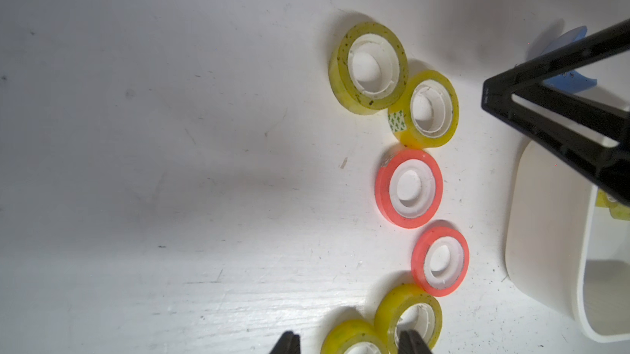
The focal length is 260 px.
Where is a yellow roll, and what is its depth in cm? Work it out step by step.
Pixel: (369, 40)
Edge pixels: (333, 91), (402, 45)
Size in pixels = √((402 − 333)² + (91 − 45)²) = 83 px
True size ≈ 5.1 cm
Distance from the camera = focal length × true size ÷ size in pixels = 260 × 5.1 ÷ 83 = 16.0 cm
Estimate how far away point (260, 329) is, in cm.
15.8
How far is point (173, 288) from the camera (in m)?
0.138
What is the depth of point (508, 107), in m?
0.117
